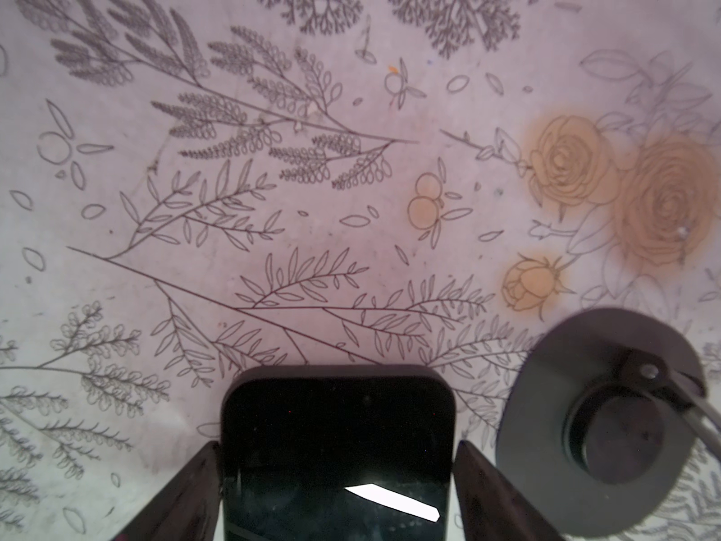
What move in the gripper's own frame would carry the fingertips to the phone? 1 millimetre left, 7 millimetres up, 2 millimetres forward
